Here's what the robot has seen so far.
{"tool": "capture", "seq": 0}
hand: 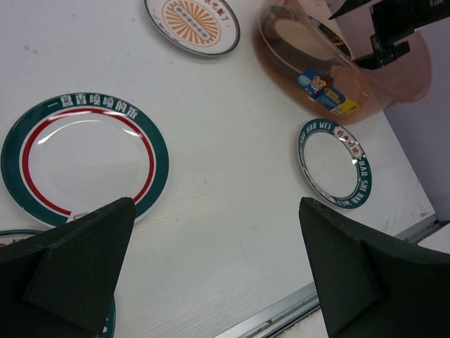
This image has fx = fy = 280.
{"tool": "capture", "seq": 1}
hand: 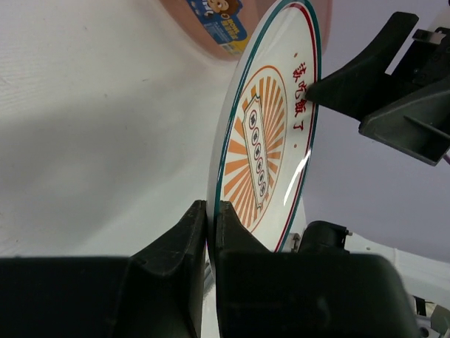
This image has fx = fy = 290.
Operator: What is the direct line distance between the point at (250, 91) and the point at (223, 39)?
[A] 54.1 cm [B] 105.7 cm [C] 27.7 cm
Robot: C
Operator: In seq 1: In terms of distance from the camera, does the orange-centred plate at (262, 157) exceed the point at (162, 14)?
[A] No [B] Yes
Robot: A
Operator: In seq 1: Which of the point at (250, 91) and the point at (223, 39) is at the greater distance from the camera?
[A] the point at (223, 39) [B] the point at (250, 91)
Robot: A
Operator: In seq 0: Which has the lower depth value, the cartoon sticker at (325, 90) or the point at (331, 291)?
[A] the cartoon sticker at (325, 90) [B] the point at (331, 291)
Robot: B
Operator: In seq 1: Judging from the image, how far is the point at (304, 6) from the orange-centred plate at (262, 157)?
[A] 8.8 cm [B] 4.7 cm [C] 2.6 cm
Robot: A
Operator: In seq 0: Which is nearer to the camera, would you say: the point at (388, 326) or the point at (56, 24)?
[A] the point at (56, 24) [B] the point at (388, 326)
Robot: B
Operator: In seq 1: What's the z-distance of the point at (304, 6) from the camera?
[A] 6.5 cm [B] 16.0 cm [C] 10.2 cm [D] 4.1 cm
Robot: B
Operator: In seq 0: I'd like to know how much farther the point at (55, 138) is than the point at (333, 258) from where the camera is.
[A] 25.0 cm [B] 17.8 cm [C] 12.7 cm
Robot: A
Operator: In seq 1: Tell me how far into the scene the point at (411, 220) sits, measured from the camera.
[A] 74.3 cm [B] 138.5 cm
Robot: A
